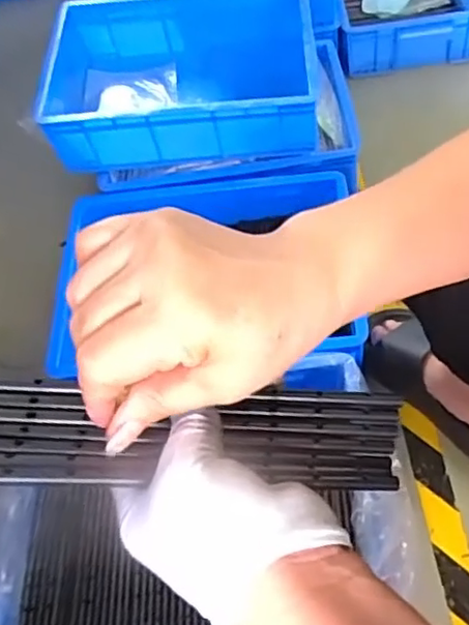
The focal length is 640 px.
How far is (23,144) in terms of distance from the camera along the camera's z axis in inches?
52.33

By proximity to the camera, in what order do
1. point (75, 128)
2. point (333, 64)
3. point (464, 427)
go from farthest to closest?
point (333, 64), point (75, 128), point (464, 427)

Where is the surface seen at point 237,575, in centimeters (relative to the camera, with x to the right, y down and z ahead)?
(0.3, 9.9, 24.6)

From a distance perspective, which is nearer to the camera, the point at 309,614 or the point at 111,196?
the point at 309,614

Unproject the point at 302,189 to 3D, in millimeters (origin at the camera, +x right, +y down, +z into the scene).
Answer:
(108, -186, 964)

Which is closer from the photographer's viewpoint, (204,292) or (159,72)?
(204,292)

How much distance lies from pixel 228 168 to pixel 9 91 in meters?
0.637

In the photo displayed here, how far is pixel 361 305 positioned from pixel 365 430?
0.075m

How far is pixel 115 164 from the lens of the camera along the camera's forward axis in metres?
1.017

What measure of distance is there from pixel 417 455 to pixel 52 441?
595mm

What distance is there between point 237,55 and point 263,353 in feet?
3.424

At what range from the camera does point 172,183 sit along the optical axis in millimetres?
1004

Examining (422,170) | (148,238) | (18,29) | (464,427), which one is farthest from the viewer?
(18,29)

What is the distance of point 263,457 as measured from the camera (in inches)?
12.62

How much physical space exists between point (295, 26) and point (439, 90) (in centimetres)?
31.2

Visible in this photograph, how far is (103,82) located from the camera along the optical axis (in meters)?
1.201

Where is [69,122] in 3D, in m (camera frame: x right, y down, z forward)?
(-0.226, -0.271, 0.963)

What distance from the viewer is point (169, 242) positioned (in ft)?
0.871

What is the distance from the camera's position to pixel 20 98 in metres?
1.400

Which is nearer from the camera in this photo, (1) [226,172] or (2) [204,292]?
(2) [204,292]

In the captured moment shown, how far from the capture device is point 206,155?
3.264 feet

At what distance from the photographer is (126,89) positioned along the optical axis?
1.119m

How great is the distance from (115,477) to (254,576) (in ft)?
0.269
